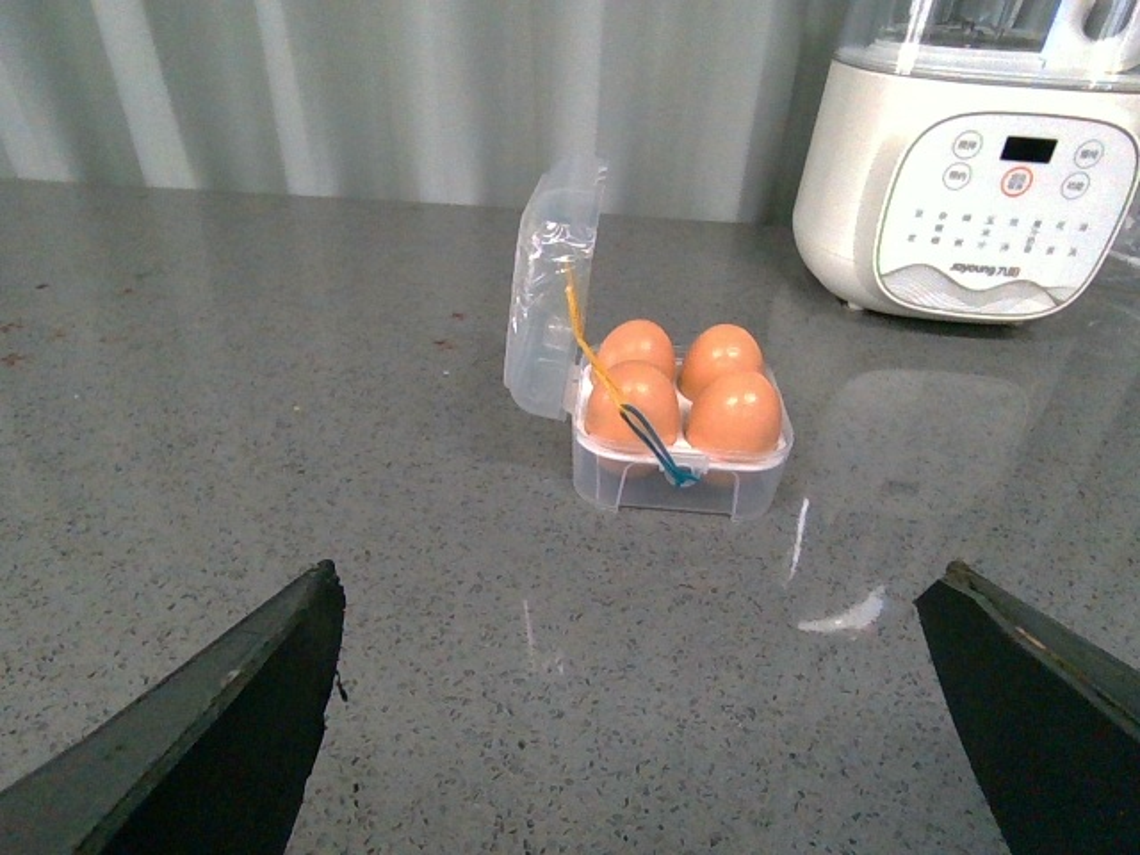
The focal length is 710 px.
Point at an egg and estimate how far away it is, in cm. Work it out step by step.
Pixel: (725, 348)
Opposite edges: (681, 373), (756, 340)
Apparent size = sqrt((756 - 681)^2 + (373 - 340)^2) = 82 px
Physical size: about 4.0 cm
Depth = focal length * physical size / apparent size = 710 * 4.0 / 82 = 34.6 cm
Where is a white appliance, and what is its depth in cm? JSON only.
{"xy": [968, 187], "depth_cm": 45.0}
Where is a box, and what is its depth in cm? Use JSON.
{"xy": [544, 373], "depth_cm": 30.1}
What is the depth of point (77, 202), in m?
0.703
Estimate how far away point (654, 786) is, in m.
0.214
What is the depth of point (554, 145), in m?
0.720
